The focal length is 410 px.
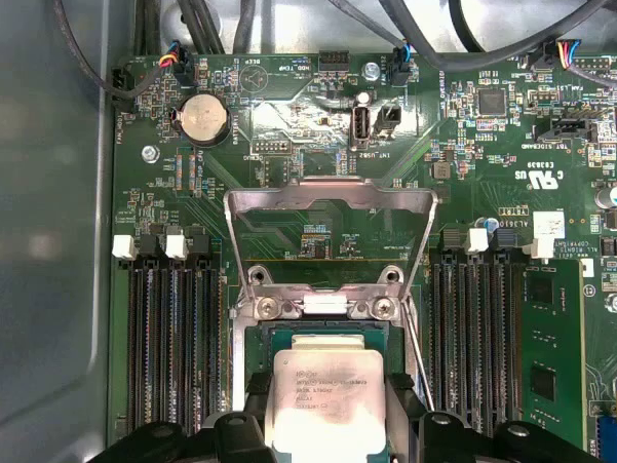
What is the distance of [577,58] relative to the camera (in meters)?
0.18

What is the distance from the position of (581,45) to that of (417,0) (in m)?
0.08

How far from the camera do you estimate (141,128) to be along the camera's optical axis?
17.4 cm

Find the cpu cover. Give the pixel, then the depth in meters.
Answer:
[329,193], 0.115 meters

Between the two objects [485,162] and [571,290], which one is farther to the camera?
[485,162]

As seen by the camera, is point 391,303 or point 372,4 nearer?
point 391,303

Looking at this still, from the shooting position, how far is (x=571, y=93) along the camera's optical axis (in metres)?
0.17

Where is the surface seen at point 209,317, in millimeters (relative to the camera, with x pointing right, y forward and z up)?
(-41, 167, -35)

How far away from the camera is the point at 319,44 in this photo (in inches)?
7.47

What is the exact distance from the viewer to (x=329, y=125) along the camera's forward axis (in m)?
0.17

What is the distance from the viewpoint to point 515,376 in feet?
0.53

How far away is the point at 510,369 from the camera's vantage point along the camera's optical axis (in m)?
0.16

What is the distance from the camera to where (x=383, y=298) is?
16.5cm

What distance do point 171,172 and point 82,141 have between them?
0.116 feet

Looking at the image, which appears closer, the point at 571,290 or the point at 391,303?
the point at 571,290

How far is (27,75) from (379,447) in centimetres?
17.5

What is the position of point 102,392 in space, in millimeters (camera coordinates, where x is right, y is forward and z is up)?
(-85, 166, -66)

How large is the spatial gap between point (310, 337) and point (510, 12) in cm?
17.5
